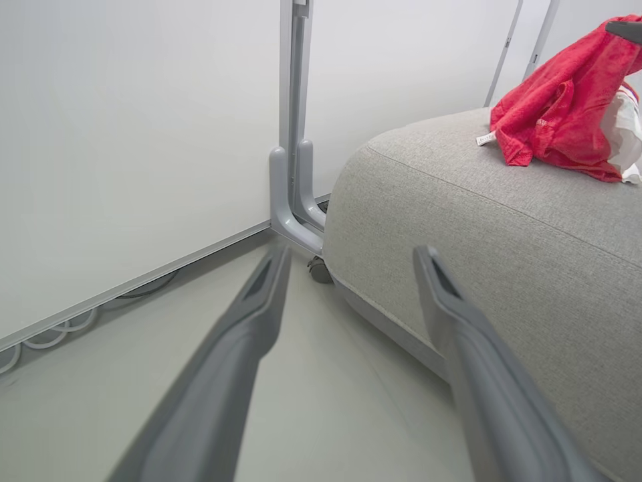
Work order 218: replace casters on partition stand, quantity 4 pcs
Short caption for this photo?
Gripper beside a grey upholstered seat
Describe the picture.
Two grey gripper fingers point toward a pale floor, with white panels behind and a grey upholstered piece on the right with red fabric on top.
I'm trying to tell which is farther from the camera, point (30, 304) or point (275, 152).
point (275, 152)
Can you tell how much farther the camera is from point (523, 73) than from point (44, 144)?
32.1 inches
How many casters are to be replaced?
4 pcs
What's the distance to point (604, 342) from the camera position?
10.6 inches
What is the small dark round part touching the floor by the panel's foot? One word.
Wheel
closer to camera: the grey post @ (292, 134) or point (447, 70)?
the grey post @ (292, 134)
